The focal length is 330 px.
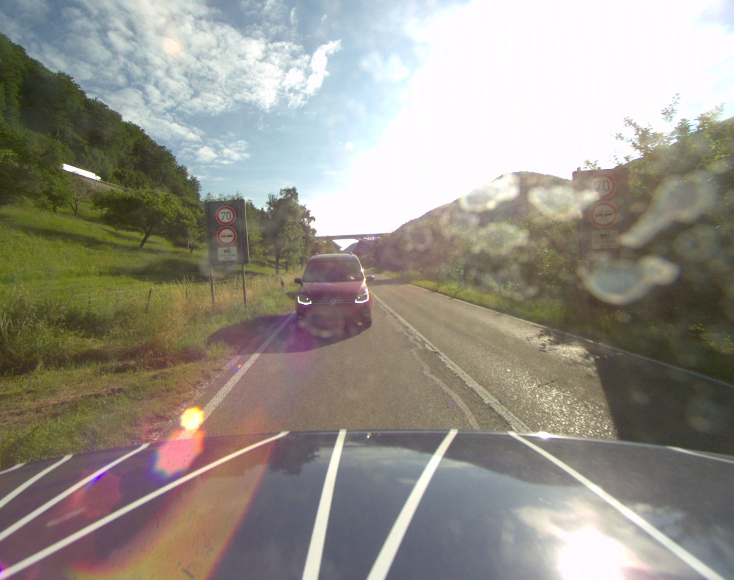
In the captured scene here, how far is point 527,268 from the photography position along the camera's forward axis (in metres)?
13.1

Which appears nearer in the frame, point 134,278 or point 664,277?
point 664,277

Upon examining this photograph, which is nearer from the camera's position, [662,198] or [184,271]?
[662,198]

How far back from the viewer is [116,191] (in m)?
28.3

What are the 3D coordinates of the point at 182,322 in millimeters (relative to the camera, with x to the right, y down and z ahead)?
(-4607, 805, 7902)

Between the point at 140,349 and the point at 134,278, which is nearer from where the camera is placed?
the point at 140,349

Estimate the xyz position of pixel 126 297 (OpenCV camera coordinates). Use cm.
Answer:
(-1129, 34, 1461)

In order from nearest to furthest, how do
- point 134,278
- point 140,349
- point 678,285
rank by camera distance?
1. point 140,349
2. point 678,285
3. point 134,278

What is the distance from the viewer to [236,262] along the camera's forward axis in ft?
32.1

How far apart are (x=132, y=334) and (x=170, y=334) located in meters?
1.53

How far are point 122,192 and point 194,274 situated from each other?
14255mm

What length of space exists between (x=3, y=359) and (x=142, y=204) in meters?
28.0

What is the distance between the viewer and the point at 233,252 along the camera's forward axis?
32.0 feet

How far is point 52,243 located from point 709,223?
3255 centimetres

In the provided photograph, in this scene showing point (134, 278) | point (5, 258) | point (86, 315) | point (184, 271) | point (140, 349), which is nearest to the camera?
point (140, 349)

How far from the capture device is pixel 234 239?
9726mm

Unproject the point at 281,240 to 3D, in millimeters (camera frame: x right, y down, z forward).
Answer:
(-7774, -4449, 28625)

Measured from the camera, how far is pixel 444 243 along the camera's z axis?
29.8 metres

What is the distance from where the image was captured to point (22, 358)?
5.17m

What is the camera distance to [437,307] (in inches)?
460

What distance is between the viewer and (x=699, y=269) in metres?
8.04

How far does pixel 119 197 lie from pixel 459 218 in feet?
126

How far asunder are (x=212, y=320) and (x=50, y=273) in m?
13.0
